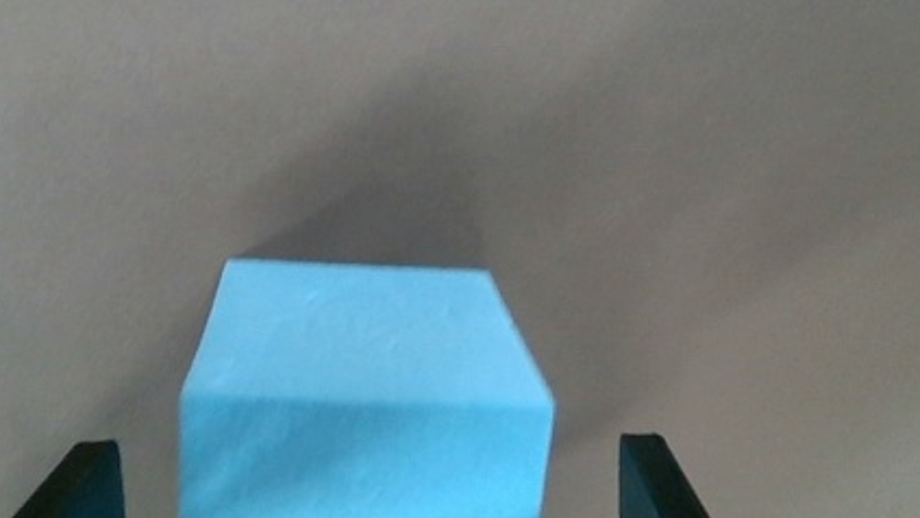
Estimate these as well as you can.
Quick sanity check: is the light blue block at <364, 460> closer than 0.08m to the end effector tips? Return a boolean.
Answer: true
